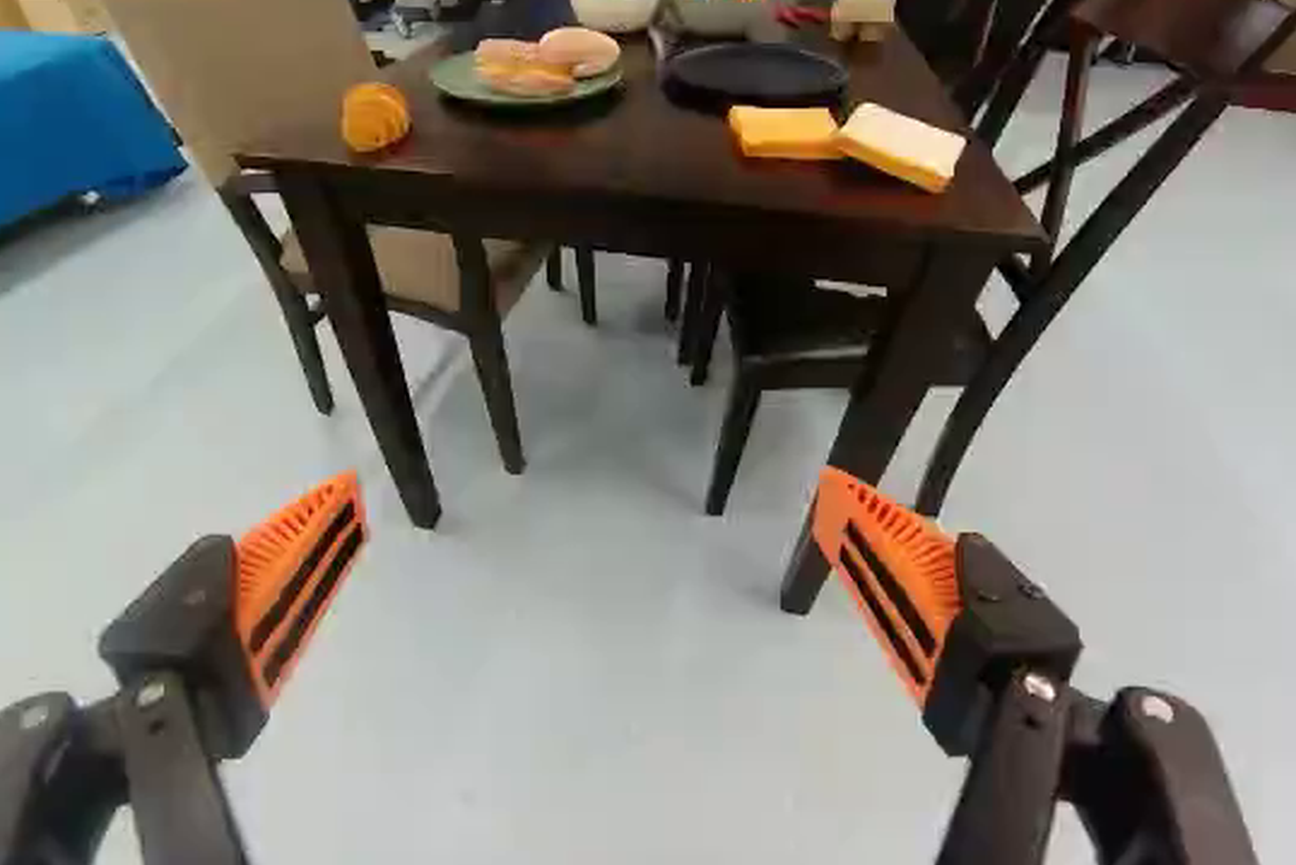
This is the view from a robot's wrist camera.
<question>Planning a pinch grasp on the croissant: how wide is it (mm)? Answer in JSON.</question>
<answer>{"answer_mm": 69}</answer>
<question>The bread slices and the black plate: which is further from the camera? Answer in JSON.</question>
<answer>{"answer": "black plate"}</answer>
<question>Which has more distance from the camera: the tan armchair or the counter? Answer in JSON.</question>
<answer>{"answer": "tan armchair"}</answer>
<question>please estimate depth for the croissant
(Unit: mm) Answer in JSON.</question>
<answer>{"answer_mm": 574}</answer>
